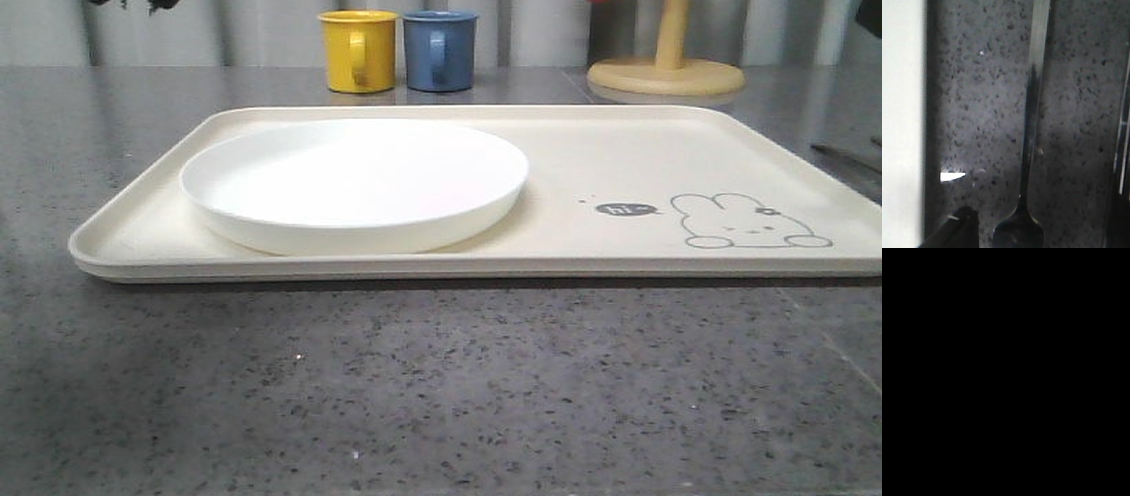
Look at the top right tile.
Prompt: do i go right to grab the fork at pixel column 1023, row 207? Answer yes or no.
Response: no

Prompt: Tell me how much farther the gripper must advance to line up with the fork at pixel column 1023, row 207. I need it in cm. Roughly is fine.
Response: Something like 4 cm.

